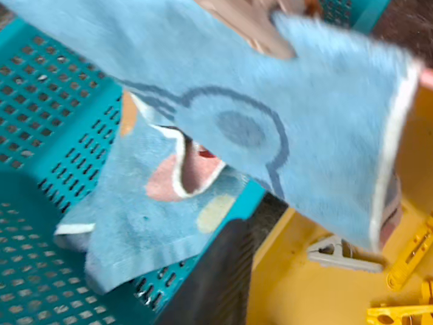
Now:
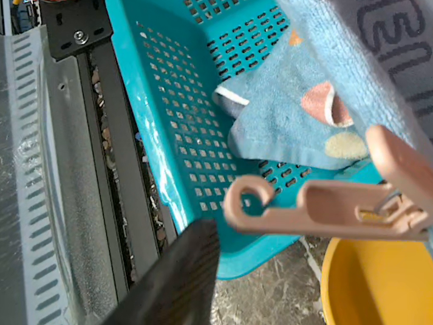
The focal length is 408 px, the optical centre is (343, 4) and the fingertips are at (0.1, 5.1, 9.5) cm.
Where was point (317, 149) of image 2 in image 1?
[193, 234]
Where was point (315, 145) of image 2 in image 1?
[189, 231]
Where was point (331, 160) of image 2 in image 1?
[209, 235]
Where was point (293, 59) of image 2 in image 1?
[128, 150]
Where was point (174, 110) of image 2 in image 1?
[8, 279]
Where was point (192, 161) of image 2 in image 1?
out of view
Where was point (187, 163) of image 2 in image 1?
out of view
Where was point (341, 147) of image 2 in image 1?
[214, 217]
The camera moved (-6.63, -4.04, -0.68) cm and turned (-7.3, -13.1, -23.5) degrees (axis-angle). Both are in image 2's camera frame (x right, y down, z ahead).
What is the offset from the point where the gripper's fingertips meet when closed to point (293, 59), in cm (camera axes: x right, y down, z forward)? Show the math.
Same point in image 1: (128, 150)
Lens distortion: small
Without the rotation = (128, 150) rotated by (7.3, 13.1, 23.5) degrees = (213, 16)
Disparity in x = 213 − 293 = -80 px
Pixels from centre = 213 − 343 = -130 px
Depth = (focal length × move right − pixels from centre × move ahead) ÷ disparity = (408 × (-6.63) − (-130) × (-0.68)) ÷ (-80) = (-2705.04 − 88.4) ÷ (-80) = -2793.44 ÷ (-80) = 34.9 cm
Right of the camera ≈ -4.3 cm
Down from the camera ≈ 4.3 cm
Offset = (right, down, depth) − fingertips = (-4.3, 4.3, 34.9) − (0.1, 5.1, 9.5) = (-4.4, -0.8, 25.4) cm
Between the fingers? no
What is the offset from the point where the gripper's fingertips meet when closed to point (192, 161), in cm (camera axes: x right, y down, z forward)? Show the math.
Same point in image 1: out of view, so can't triangulate
Estimated depth ≈ 30.7 cm
Right of the camera ≈ -11.3 cm
Down from the camera ≈ 11.0 cm
Offset = (right, down, depth) − fingertips = (-11.3, 11.0, 30.7) − (0.1, 5.1, 9.5) = (-11.4, 5.9, 21.2) cm
Between the fingers? no
